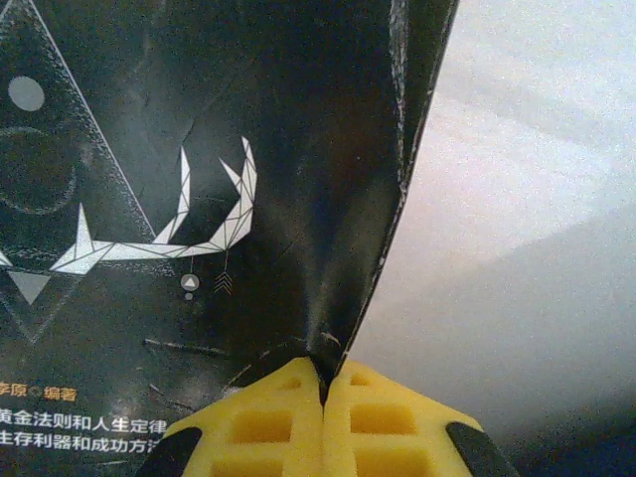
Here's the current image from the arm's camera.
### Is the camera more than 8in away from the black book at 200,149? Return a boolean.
False

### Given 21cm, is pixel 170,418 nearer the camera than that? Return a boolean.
True

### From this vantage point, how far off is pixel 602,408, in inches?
That's 4.9in.

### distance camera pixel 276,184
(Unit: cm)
That's 9.4cm.

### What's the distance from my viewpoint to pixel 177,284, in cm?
About 10.0cm from the camera.

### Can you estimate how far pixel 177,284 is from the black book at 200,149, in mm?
About 35mm apart.

